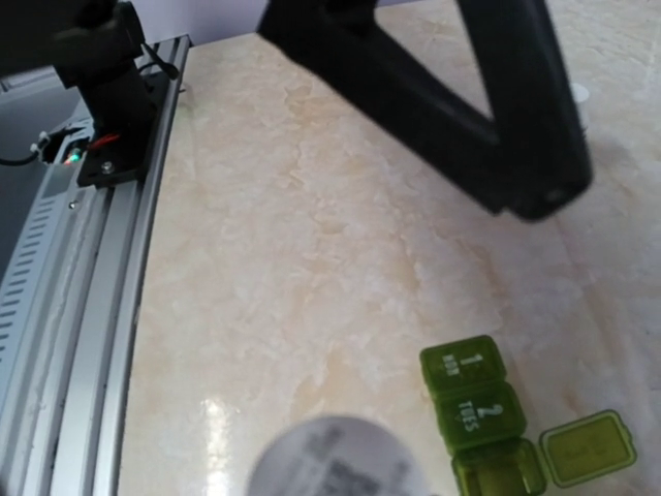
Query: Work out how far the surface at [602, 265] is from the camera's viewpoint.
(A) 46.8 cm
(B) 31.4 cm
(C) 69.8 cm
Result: B
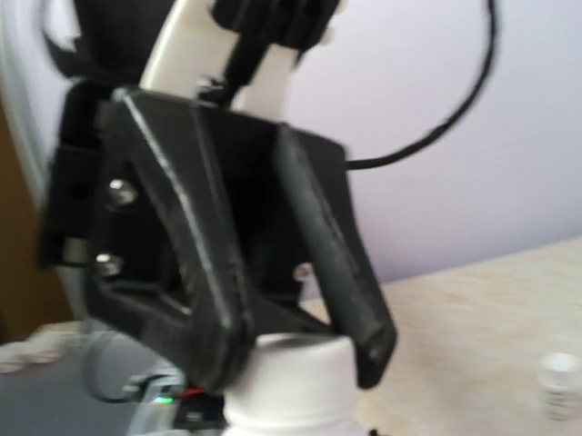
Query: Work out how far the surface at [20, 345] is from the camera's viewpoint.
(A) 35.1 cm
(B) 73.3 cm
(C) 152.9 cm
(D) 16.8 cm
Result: B
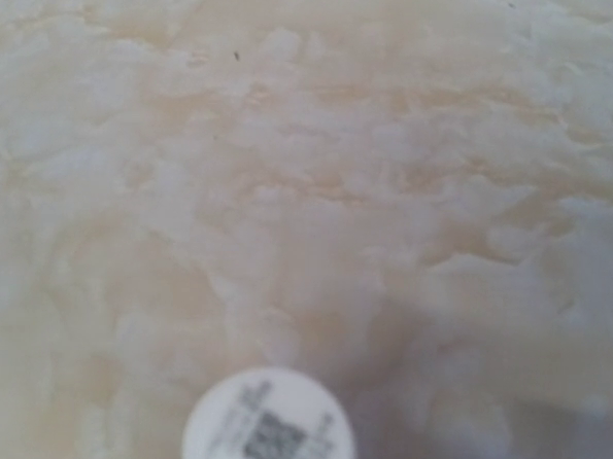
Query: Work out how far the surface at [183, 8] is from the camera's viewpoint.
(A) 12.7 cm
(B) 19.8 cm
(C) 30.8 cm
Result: B
